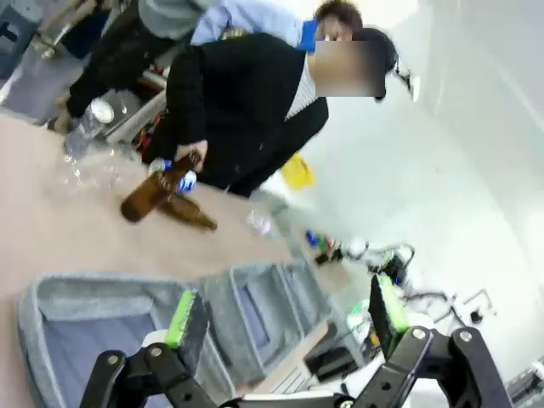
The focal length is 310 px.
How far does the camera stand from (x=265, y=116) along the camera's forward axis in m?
0.903

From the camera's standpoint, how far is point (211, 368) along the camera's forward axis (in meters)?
0.446

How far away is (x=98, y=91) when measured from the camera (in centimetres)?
135.2

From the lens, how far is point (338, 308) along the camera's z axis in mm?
2067

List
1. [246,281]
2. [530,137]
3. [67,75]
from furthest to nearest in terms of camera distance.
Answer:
[67,75] > [530,137] > [246,281]

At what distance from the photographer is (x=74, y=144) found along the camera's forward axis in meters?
0.469

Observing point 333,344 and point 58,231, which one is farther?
point 333,344

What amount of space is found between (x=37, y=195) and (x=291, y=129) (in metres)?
0.794

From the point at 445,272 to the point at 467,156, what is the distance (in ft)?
4.282

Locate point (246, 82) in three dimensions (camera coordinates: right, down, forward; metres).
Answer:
(-0.080, -0.366, 0.830)

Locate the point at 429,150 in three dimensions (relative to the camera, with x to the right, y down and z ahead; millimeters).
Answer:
(1799, -688, 3208)

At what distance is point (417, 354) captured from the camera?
8.2 cm

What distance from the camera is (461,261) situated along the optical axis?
2930 millimetres

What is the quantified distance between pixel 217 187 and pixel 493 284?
3.225m

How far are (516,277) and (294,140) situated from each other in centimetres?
317.1

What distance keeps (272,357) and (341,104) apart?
3522 mm

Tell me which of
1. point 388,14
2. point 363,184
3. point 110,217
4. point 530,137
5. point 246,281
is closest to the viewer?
point 110,217

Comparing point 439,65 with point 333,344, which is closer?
point 333,344

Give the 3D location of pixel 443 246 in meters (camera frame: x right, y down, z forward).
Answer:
(1.883, 0.416, 3.058)

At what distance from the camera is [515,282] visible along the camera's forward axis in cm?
257.6

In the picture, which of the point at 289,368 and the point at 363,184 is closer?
the point at 289,368

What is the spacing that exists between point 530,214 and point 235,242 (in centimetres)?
276.4

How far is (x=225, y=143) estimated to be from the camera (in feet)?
3.037
